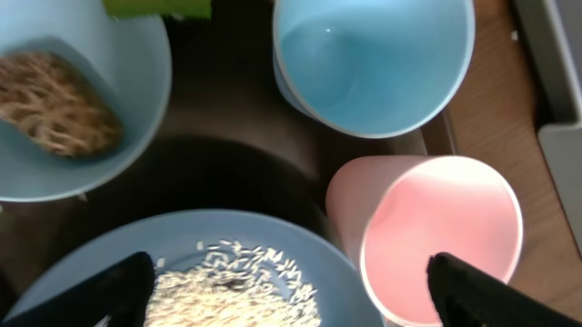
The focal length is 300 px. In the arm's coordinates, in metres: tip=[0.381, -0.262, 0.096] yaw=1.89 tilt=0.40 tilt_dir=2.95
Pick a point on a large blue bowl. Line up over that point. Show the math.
Large blue bowl: pixel (165, 235)
Where the gripper would land: (260, 199)
Error right in the image ≈ -0.058 m
Error up in the image ≈ -0.021 m
Image right, in the arm's axes = (cos(yaw), sin(yaw)) = (cos(1.89), sin(1.89)) = (-0.314, 0.949)
Image up, in the arm's axes = (-sin(yaw), cos(yaw)) = (-0.949, -0.314)
Move = error right · image right + error up · image up = -0.058 · (-0.314, 0.949) + (-0.021) · (-0.949, -0.314) = (0.038, -0.048) m
New position = tip + move = (0.381, -0.262) + (0.038, -0.048) = (0.419, -0.310) m
Length of the move = √(0.038² + (-0.048)²) = 0.061 m
Already lined up (within 0.02 m)? 0.061 ≥ 0.02, so no
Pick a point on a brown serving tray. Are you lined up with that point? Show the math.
Brown serving tray: pixel (241, 154)
Where the gripper would land: (260, 199)
Error right in the image ≈ -0.012 m
Error up in the image ≈ 0.029 m
Image right, in the arm's axes = (cos(yaw), sin(yaw)) = (cos(1.89), sin(1.89)) = (-0.314, 0.949)
Image up, in the arm's axes = (-sin(yaw), cos(yaw)) = (-0.949, -0.314)
Move = error right · image right + error up · image up = -0.012 · (-0.314, 0.949) + 0.029 · (-0.949, -0.314) = (-0.024, -0.020) m
New position = tip + move = (0.381, -0.262) + (-0.024, -0.020) = (0.357, -0.282) m
Length of the move = √((-0.024)² + (-0.020)²) = 0.031 m
Lined up (within 0.02 m)? 0.031 ≥ 0.02, so no
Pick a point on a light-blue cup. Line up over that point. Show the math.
Light-blue cup: pixel (373, 54)
Where the gripper would land: (260, 199)
Error right in the image ≈ 0.060 m
Error up in the image ≈ 0.087 m
Image right, in the arm's axes = (cos(yaw), sin(yaw)) = (cos(1.89), sin(1.89)) = (-0.314, 0.949)
Image up, in the arm's axes = (-sin(yaw), cos(yaw)) = (-0.949, -0.314)
Move = error right · image right + error up · image up = 0.060 · (-0.314, 0.949) + 0.087 · (-0.949, -0.314) = (-0.101, 0.030) m
New position = tip + move = (0.381, -0.262) + (-0.101, 0.030) = (0.280, -0.232) m
Length of the move = √((-0.101)² + 0.030²) = 0.105 m
Already lined up (within 0.02 m)? 0.105 ≥ 0.02, so no
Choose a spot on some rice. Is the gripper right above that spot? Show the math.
Rice: pixel (221, 294)
Where the gripper would land: (260, 199)
Error right in the image ≈ -0.026 m
Error up in the image ≈ -0.062 m
Image right, in the arm's axes = (cos(yaw), sin(yaw)) = (cos(1.89), sin(1.89)) = (-0.314, 0.949)
Image up, in the arm's axes = (-sin(yaw), cos(yaw)) = (-0.949, -0.314)
Move = error right · image right + error up · image up = -0.026 · (-0.314, 0.949) + (-0.062) · (-0.949, -0.314) = (0.067, -0.005) m
New position = tip + move = (0.381, -0.262) + (0.067, -0.005) = (0.448, -0.267) m
Length of the move = √(0.067² + (-0.005)²) = 0.067 m
Lined up (within 0.02 m)? 0.067 ≥ 0.02, so no
